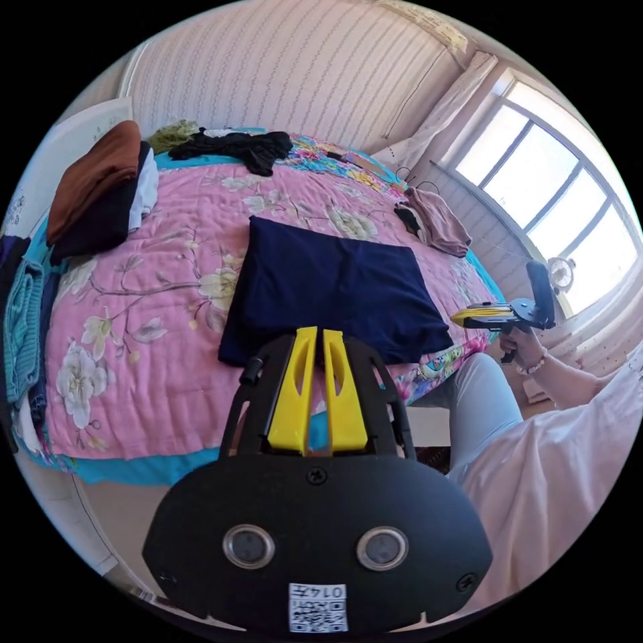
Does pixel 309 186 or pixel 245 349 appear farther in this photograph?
pixel 309 186

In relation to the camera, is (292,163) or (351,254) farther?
(292,163)

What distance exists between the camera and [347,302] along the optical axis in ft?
1.159

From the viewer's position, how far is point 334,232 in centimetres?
49.2

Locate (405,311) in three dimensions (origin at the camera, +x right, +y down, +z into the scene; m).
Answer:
(0.183, -0.039, 0.397)

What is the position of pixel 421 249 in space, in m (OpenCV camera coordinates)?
(0.380, -0.304, 0.635)

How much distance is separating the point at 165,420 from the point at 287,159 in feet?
3.562

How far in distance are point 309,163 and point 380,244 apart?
0.710 meters

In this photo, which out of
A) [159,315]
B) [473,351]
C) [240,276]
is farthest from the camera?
[473,351]

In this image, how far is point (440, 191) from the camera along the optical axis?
1476mm

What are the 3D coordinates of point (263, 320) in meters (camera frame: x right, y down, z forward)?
(-0.086, -0.011, 0.265)

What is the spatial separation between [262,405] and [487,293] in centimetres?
112.7

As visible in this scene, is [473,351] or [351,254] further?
[473,351]

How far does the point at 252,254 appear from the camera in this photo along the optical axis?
313mm

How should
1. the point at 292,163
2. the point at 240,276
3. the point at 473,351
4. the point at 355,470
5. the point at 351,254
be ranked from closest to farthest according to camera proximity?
the point at 355,470 → the point at 240,276 → the point at 351,254 → the point at 473,351 → the point at 292,163

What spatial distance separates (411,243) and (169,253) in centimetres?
74.7

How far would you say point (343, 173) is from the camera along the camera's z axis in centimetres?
82.2

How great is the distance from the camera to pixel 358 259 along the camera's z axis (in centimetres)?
43.2

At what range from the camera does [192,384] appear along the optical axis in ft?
0.683

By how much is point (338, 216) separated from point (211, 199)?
381 millimetres

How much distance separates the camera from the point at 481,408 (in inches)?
14.55

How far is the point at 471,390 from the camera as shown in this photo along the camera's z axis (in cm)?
44.4

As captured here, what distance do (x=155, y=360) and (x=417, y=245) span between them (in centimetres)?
83.4
